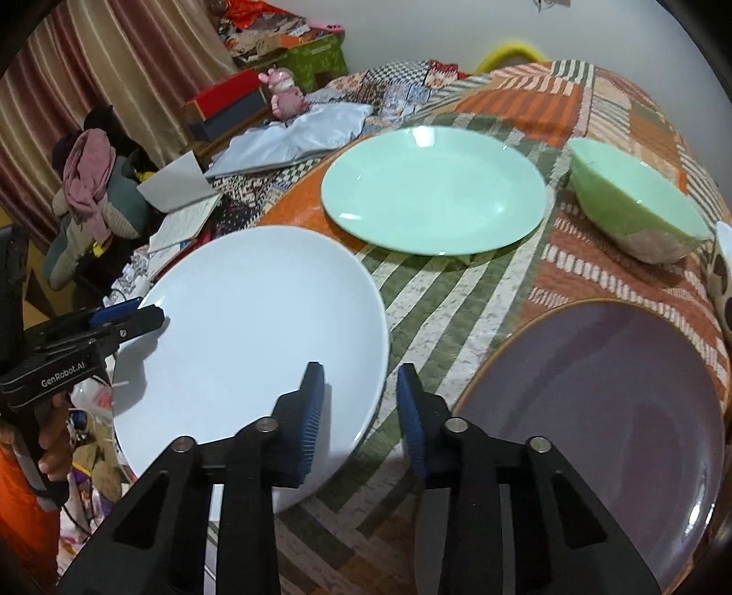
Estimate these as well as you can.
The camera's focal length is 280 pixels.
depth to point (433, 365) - 13 cm
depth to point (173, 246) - 52 cm
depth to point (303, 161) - 54 cm
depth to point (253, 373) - 15 cm
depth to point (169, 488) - 5 cm
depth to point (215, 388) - 15 cm
